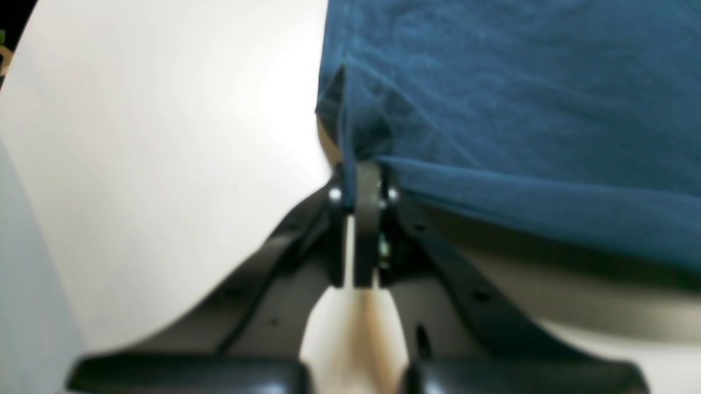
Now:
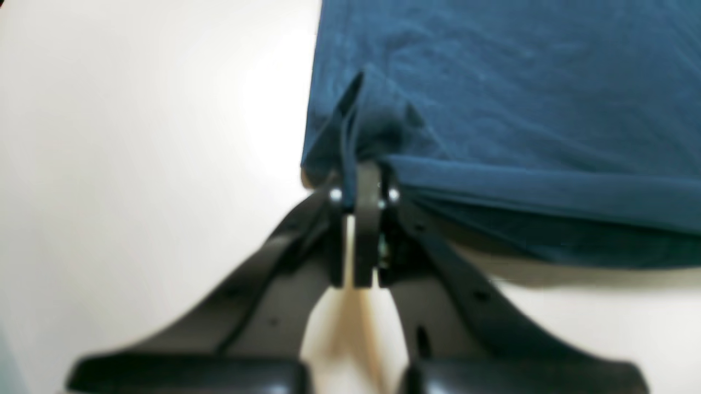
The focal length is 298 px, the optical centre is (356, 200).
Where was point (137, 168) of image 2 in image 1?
[177, 134]
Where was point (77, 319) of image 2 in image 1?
[136, 258]
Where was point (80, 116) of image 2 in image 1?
[128, 93]
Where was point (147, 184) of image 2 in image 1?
[186, 147]
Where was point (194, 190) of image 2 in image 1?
[226, 150]
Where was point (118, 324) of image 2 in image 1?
[169, 262]
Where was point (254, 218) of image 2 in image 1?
[278, 170]
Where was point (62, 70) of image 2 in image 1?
[111, 57]
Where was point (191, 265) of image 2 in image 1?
[226, 211]
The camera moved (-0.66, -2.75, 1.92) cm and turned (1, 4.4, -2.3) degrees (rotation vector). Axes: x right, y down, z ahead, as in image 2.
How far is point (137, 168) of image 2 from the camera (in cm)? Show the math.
In image 1: (177, 134)
Lens distortion: small
Without the rotation = (177, 134) rotated by (-1, -4.4, 2.3) degrees = (148, 128)
Disparity in y = 128 - 168 = -40 px
Pixels from centre = 128 - 200 = -72 px
Depth = (focal length * move down - pixels from centre * move ahead) / disparity = (298 * (-2.75) - (-72) * 1.92) / (-40) = (-819.5 - (-138.24)) / (-40) = -681.26 / (-40) = 17.0 cm
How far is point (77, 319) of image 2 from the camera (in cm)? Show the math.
In image 1: (136, 258)
Lens distortion: small
Without the rotation = (136, 258) rotated by (-1, -4.4, 2.3) degrees = (95, 257)
Disparity in y = 257 - 319 = -62 px
Pixels from centre = 257 - 200 = 57 px
Depth = (focal length * move down - pixels from centre * move ahead) / disparity = (298 * (-2.75) - 57 * 1.92) / (-62) = (-819.5 - 109.44) / (-62) = -928.94 / (-62) = 15.0 cm
